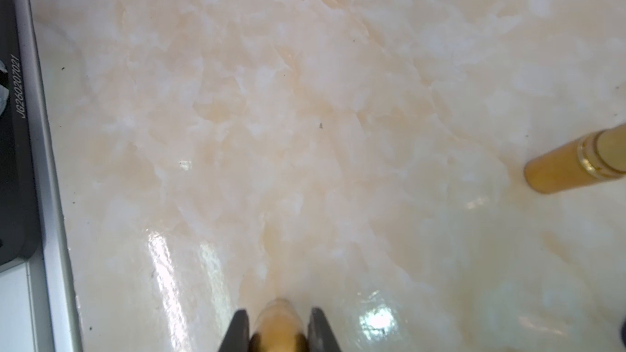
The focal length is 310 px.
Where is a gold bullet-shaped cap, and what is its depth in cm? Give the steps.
Position in the image: (279, 351)
Endpoints: (249, 348), (307, 348)
Apparent span = 307 - 249 = 58 px
True span ≈ 1.6 cm
Distance = focal length · true span / apparent span = 310 · 1.6 / 58 = 8.6 cm
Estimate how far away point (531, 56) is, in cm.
17.9
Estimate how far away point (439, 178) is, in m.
0.16
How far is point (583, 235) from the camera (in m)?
0.15
